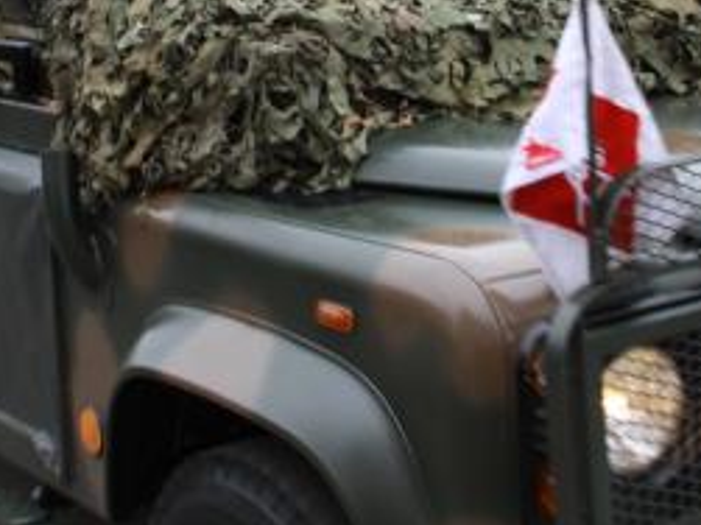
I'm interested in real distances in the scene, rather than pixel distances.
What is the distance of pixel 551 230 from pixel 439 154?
0.61m

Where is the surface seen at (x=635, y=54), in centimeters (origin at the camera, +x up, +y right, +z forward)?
(43, 58, 321)

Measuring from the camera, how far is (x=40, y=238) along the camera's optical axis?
3.25 metres

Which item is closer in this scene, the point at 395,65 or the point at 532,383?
the point at 532,383

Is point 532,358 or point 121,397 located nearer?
point 532,358

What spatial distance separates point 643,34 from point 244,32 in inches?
36.3

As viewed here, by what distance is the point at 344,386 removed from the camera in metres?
2.39

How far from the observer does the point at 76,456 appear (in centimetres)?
323

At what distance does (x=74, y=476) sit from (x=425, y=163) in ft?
3.53

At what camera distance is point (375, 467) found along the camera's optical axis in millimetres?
2304

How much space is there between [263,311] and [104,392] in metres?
0.59

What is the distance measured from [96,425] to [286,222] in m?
0.74

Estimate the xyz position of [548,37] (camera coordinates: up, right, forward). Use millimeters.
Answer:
(449, 397, 3129)

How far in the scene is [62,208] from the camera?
3.06 metres

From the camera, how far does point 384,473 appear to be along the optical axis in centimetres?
229

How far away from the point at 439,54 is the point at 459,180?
424 millimetres

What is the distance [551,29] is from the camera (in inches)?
124

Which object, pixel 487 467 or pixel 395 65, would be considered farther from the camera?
pixel 395 65

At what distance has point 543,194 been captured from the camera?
2.09m

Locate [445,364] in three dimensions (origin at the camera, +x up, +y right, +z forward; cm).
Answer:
(-14, 13, 222)

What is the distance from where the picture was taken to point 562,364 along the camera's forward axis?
2.00 m
